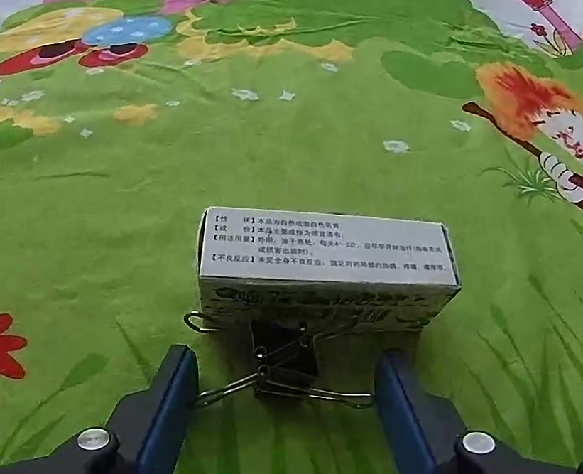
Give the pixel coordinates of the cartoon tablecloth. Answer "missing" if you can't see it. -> (x=79, y=212)
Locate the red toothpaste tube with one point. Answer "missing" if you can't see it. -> missing
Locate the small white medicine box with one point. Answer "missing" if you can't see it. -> (x=328, y=269)
